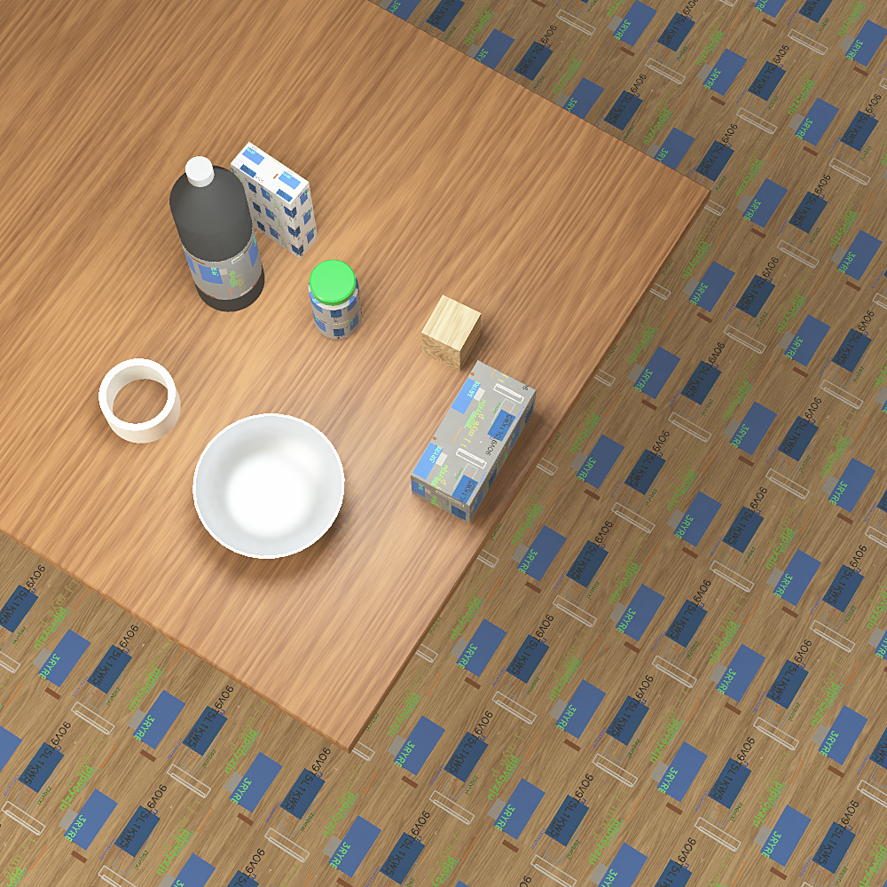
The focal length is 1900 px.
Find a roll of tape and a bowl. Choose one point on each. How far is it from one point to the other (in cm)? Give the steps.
Roll of tape: pixel (131, 374), depth ≈ 235.2 cm
Bowl: pixel (268, 486), depth ≈ 232.3 cm
Offset across the image ≈ 22.0 cm
Depth offset = 235.2 - 232.3 = 2.9 cm
Distance = sqrt(offset across the image^2 + depth offset^2) = sqrt(22.0^2 + 2.9^2) = 22.2 cm
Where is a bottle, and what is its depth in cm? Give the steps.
Pixel: (217, 235)
Edge pixels: (182, 245), (251, 222)
Span in pixels = sqrt((251 - 182)^2 + (245 - 222)^2) = 73 px
Physical span ≈ 8.6 cm
Depth = focal length * physical span / span in pixels = 1900 * 8.6 / 73 = 223.8 cm
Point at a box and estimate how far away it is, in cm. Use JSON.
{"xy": [277, 200], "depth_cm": 228.8}
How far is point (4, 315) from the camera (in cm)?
240.1
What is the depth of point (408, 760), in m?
2.90
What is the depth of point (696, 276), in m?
3.15
